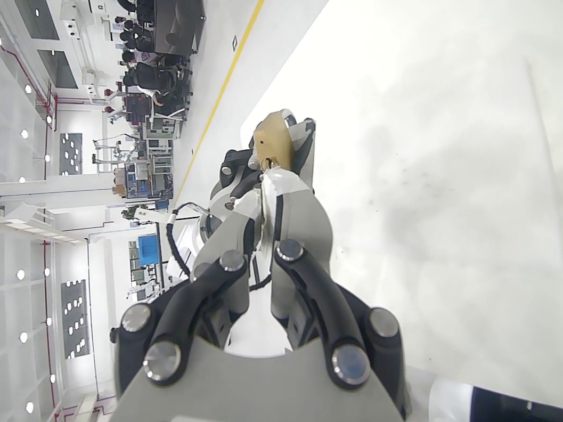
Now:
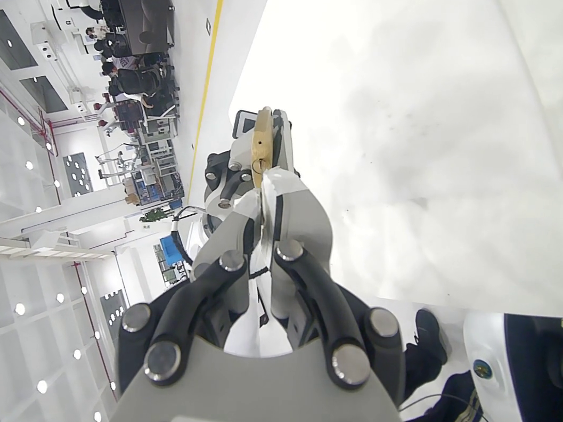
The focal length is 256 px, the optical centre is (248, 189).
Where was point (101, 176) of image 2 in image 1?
[94, 161]
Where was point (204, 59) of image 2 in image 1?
[223, 72]
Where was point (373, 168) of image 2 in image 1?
[377, 216]
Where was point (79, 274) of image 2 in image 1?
[46, 254]
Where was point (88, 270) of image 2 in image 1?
[56, 252]
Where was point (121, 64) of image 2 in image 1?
[142, 58]
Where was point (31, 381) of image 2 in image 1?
out of view
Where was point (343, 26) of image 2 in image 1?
[376, 75]
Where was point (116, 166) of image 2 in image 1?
[111, 154]
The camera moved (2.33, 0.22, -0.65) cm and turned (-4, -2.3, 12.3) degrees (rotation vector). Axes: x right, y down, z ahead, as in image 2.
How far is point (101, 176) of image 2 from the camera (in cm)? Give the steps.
Match in image 1: (94, 161)
Lens distortion: small
Corrected for the turn = (94, 161) rotated by (4, 2.3, -12.3) degrees = (103, 176)
Disparity in x = 103 - 101 = 2 px, too small to triangulate
Depth by eye ~ 608.2 cm
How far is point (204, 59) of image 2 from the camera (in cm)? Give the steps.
Match in image 1: (223, 72)
Lens distortion: small
Corrected for the turn = (223, 72) rotated by (4, 2.3, -12.3) degrees = (206, 58)
Disparity in x = 206 - 204 = 2 px, too small to triangulate
Depth by eye ~ 295.1 cm
